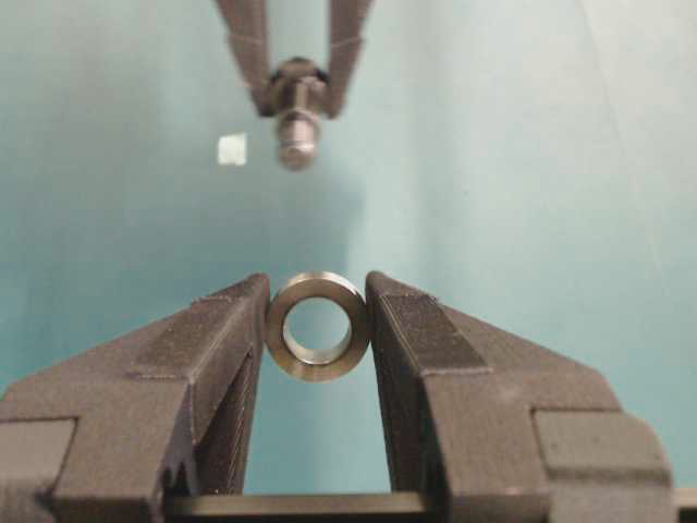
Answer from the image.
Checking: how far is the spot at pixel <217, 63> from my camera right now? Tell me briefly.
The range from the camera to the spot at pixel <217, 63> is 29.8 centimeters.

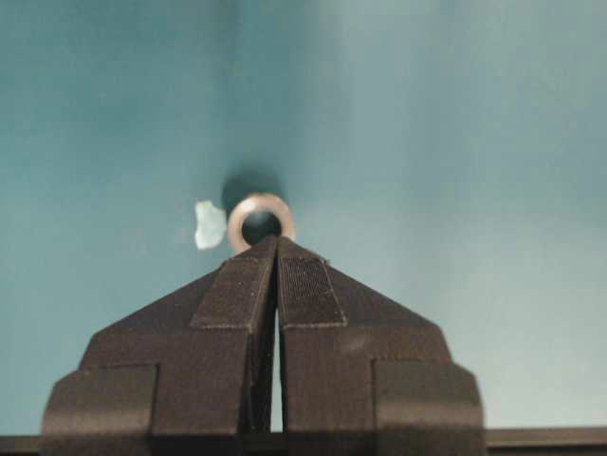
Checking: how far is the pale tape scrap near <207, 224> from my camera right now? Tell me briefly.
The range from the camera to the pale tape scrap near <207, 224> is 20.6 centimeters.

